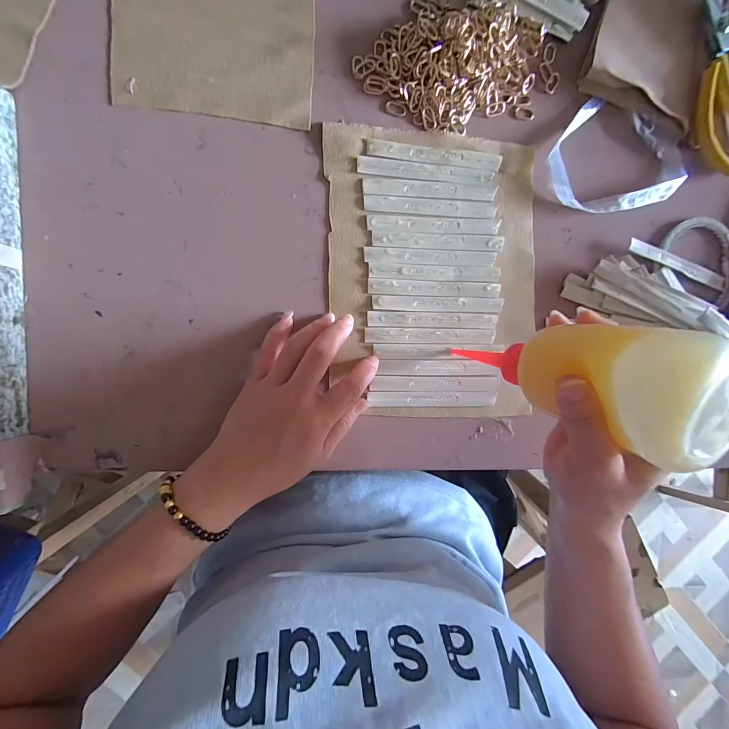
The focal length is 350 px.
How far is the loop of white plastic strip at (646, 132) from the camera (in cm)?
31.0
